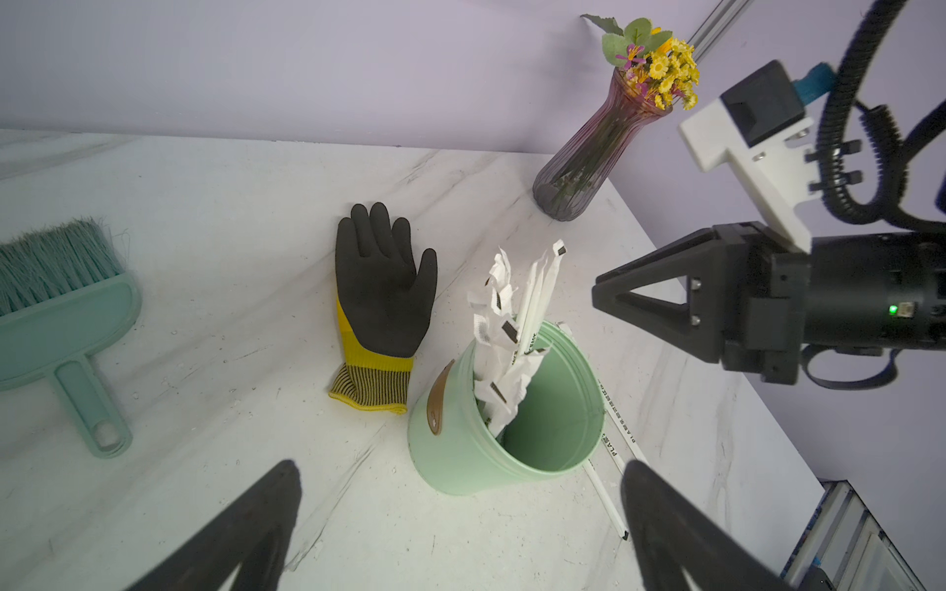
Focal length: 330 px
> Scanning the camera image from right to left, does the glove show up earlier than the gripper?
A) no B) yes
A) no
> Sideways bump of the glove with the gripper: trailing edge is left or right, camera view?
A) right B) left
A) right
